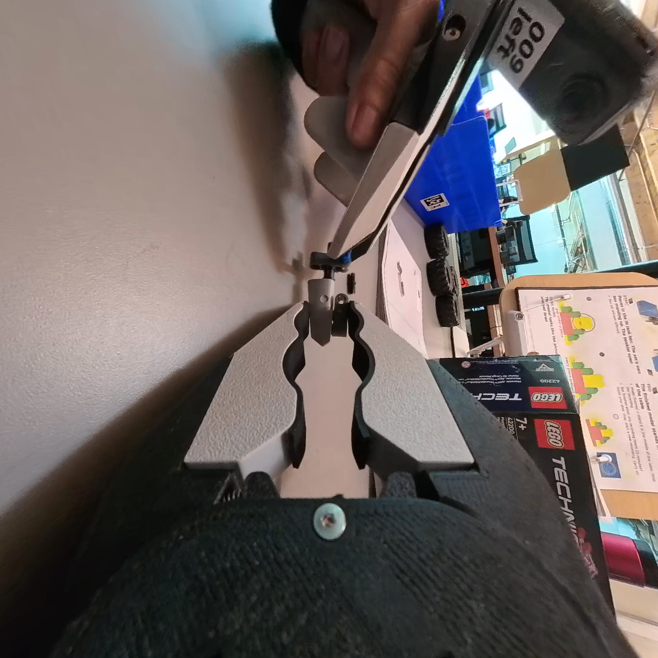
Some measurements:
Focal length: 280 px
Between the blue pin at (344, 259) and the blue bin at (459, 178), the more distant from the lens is the blue bin.
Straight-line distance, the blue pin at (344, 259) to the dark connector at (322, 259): 1.3 centimetres.
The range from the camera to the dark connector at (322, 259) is 15.6 centimetres.
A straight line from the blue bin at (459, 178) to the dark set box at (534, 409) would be 27.3 centimetres long.
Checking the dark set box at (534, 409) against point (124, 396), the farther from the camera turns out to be the dark set box at (534, 409).
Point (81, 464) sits 7.5 centimetres from the camera.
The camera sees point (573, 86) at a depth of 14.5 centimetres.
